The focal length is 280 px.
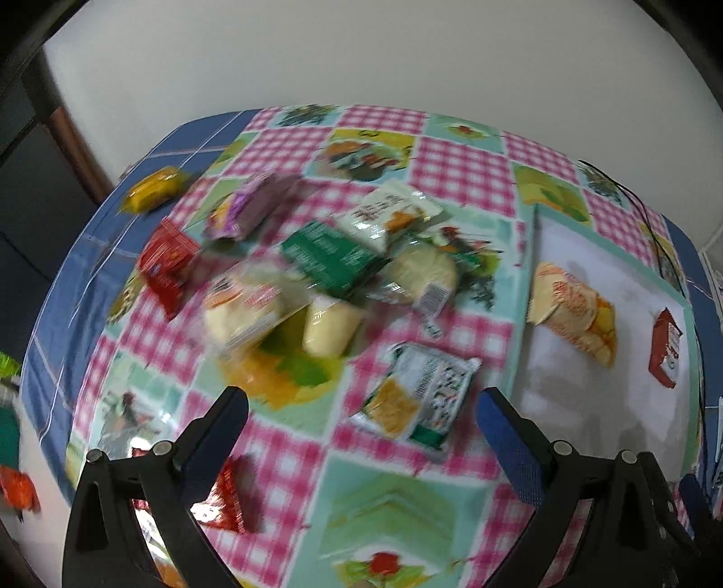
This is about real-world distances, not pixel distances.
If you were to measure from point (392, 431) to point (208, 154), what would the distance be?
0.467 m

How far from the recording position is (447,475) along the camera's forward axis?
15.8cm

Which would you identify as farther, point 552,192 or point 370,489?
point 552,192

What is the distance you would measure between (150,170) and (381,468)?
1.957ft

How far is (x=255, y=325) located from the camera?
168 millimetres

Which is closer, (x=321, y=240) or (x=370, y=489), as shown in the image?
(x=370, y=489)

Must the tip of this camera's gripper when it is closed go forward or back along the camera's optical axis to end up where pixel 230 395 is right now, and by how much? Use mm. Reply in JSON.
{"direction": "back", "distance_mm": 38}

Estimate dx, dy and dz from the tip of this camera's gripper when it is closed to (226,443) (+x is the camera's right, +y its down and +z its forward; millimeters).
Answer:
(-48, 12, -48)

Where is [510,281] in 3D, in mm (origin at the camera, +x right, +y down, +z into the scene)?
(134, -27, 222)

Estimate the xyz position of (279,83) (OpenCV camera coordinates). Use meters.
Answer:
(-0.149, -0.421, 0.370)

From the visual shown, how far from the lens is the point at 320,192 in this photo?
28.0cm

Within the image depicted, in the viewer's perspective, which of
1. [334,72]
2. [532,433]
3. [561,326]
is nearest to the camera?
[532,433]

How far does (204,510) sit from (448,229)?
0.318 m

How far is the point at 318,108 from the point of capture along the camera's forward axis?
36.7 cm

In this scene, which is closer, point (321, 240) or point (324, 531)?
point (324, 531)

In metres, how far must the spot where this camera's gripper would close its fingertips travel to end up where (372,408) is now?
0.038

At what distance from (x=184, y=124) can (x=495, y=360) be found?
773 millimetres

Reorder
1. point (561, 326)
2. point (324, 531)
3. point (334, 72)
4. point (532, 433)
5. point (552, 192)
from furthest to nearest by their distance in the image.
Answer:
point (334, 72) > point (552, 192) > point (561, 326) > point (324, 531) > point (532, 433)

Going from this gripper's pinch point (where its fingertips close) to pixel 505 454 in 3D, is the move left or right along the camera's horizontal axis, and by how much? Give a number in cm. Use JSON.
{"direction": "right", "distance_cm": 5.1}

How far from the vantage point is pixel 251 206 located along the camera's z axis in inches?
9.33

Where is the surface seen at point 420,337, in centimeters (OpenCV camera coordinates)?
(4.5, 2.0, 20.5)

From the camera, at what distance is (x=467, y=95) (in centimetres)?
31.0

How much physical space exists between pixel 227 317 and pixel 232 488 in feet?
0.395

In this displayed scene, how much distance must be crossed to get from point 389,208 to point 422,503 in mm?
237

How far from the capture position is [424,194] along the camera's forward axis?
0.883 feet

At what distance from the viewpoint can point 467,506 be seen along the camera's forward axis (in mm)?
146

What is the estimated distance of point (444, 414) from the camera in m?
0.153
